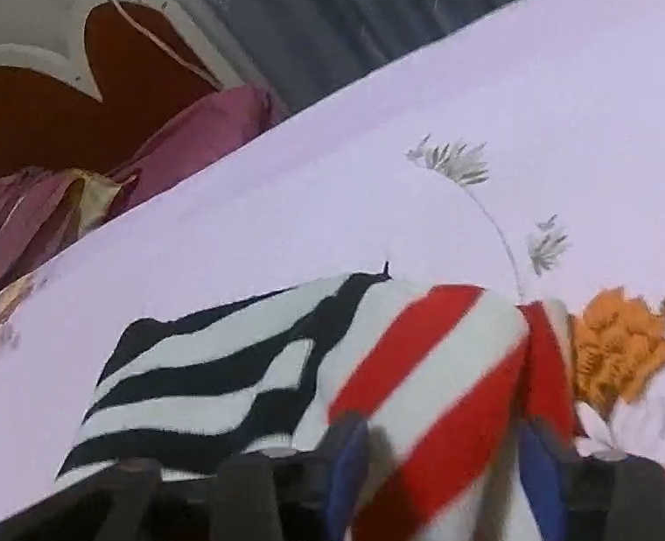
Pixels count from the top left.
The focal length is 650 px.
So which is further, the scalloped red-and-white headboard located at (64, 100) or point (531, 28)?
the scalloped red-and-white headboard located at (64, 100)
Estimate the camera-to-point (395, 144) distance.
35.8 cm
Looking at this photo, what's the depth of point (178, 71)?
164.8 cm
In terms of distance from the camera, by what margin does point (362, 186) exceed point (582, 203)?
11.0 cm
